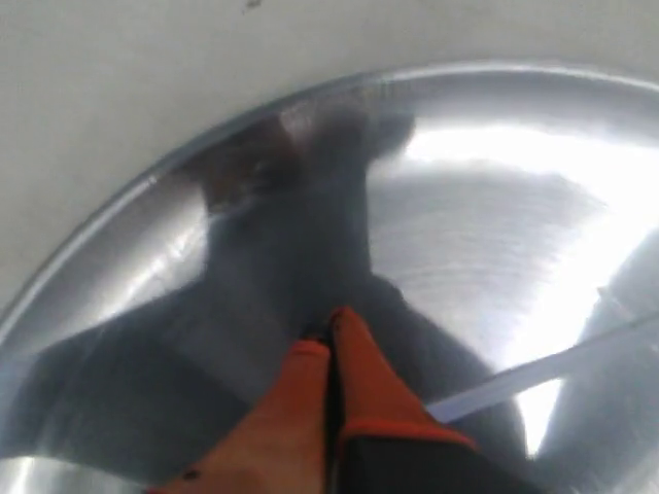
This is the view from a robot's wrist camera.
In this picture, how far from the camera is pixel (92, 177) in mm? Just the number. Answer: 142
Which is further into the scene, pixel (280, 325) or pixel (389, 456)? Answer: pixel (280, 325)
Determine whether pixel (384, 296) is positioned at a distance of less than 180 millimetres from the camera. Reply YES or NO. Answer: YES
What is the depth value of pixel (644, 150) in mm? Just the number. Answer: 122
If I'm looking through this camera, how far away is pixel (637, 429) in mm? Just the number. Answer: 118
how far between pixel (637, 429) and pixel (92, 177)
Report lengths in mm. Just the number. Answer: 152
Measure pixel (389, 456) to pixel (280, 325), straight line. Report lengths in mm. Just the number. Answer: 61
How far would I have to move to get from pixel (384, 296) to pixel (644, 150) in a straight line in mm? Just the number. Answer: 71
